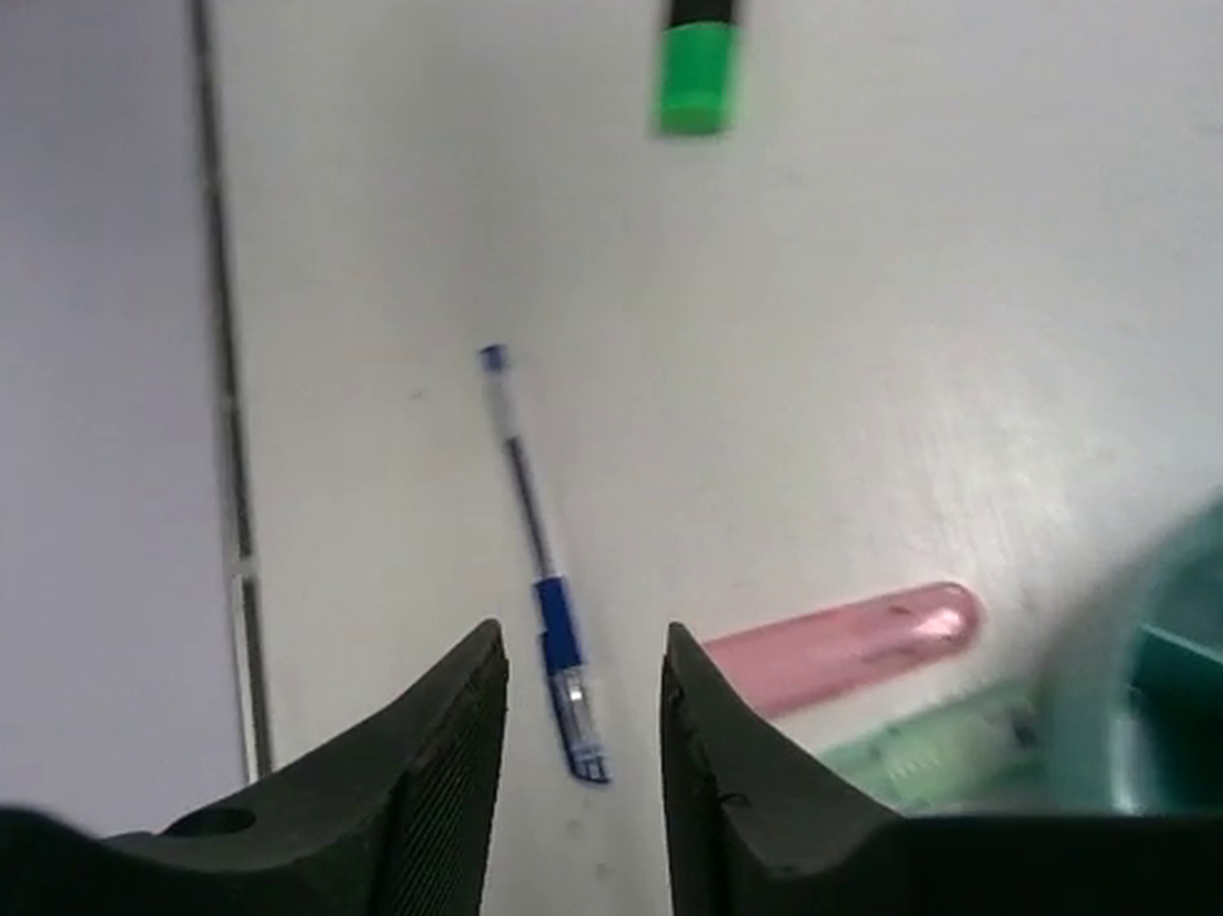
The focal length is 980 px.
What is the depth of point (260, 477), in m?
0.35
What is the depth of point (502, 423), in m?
0.33
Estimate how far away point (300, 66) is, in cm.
38.3
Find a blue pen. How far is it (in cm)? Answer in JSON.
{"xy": [562, 655], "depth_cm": 30.9}
